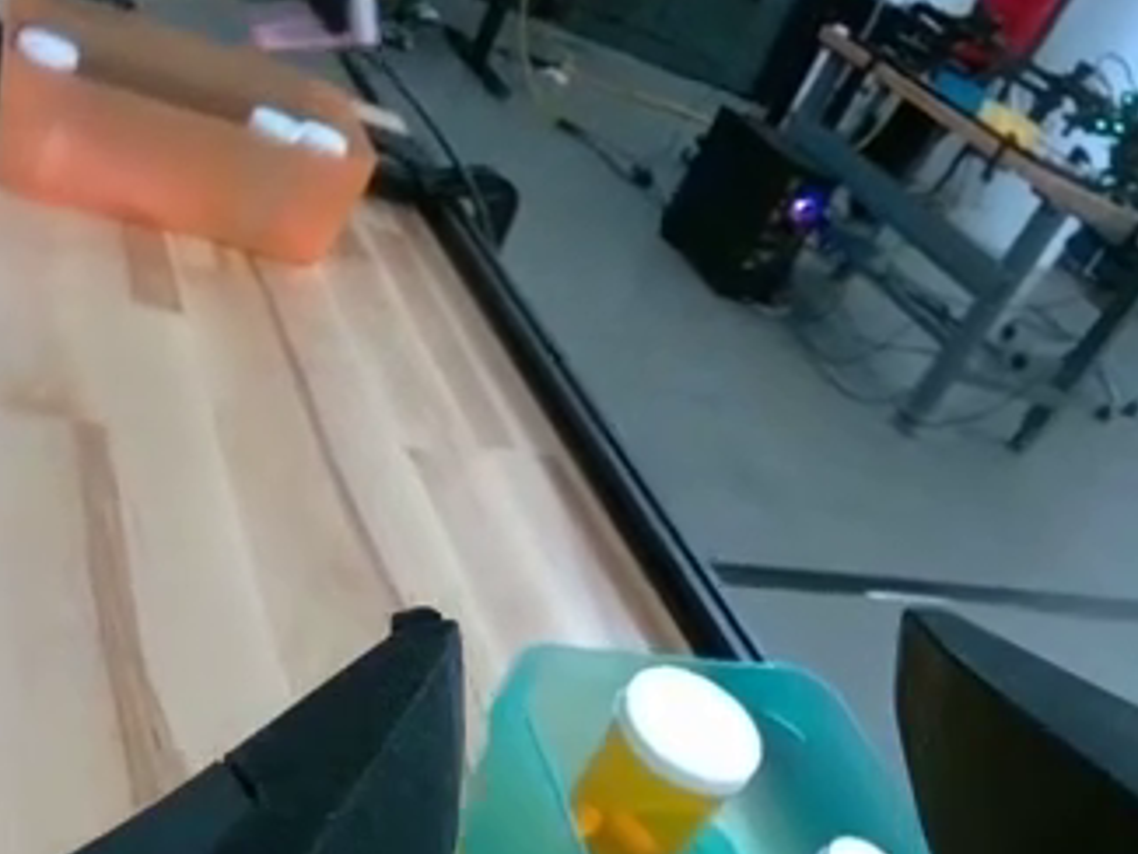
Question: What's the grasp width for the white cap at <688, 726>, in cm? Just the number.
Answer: 4.4

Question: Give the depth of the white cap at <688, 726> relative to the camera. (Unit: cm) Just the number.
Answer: 33.7

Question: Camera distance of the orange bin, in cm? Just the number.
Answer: 54.7

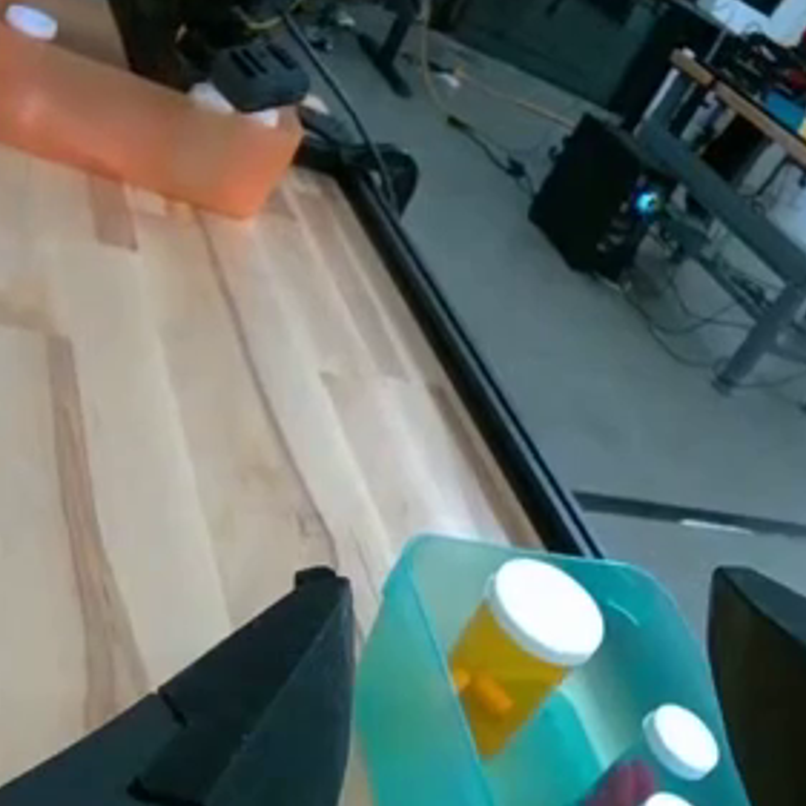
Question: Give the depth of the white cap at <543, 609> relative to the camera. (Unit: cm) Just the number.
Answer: 33.9

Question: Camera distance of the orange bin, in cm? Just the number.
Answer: 53.4

